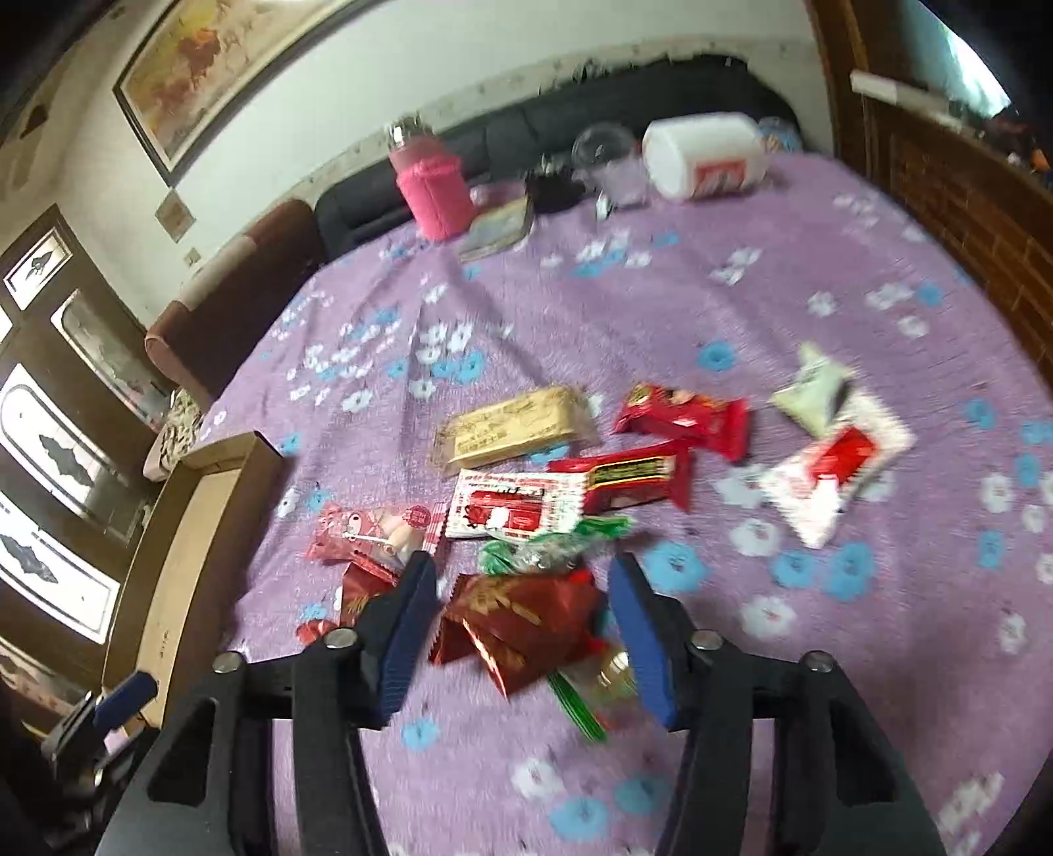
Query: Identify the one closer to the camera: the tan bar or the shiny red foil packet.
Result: the shiny red foil packet
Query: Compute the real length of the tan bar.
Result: 96mm
